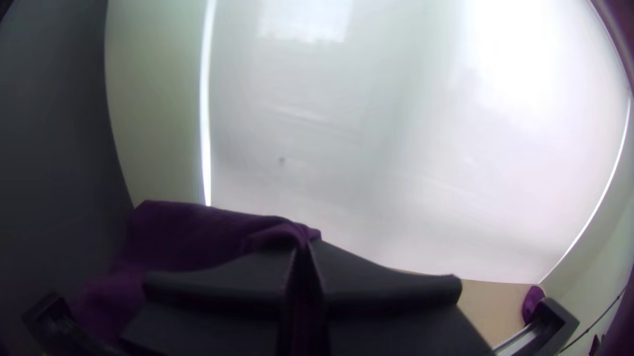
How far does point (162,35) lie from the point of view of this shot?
Roughly 442 mm.

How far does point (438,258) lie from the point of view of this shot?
Roughly 704 mm.

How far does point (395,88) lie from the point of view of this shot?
Roughly 445 mm.

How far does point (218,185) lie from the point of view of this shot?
Roughly 732 mm.

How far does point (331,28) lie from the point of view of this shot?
Roughly 401 mm.

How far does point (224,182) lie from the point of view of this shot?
Roughly 719 mm.

